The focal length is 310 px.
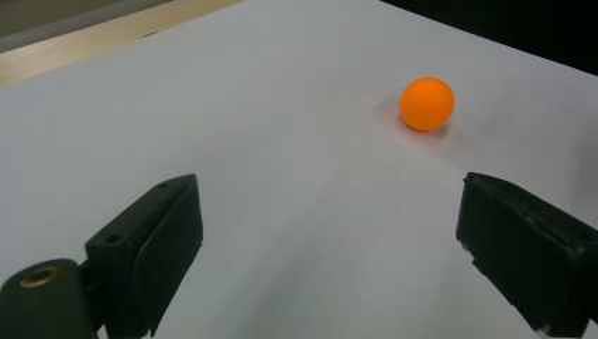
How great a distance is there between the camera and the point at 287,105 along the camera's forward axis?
0.255m

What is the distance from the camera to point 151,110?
0.786 feet

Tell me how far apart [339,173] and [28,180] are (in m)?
0.199

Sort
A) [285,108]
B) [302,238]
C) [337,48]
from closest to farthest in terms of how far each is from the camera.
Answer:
[302,238], [285,108], [337,48]

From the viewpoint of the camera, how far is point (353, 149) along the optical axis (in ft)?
0.746

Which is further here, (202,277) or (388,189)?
(388,189)

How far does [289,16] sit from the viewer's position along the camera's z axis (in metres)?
0.359

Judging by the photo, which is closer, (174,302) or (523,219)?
(523,219)

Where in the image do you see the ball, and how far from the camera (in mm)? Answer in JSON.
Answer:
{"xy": [426, 103], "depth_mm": 222}

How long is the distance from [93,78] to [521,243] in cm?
31.1

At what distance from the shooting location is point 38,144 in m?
0.210

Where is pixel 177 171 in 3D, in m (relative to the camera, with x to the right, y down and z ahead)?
(-0.081, 0.001, 0.203)

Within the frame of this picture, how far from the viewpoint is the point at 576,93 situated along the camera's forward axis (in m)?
0.293

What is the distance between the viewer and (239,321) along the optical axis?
0.148 m

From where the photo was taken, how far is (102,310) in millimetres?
60

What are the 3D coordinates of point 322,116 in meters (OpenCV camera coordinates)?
(0.019, -0.043, 0.248)

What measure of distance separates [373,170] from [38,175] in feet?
0.719

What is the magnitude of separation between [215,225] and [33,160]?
13.4 centimetres
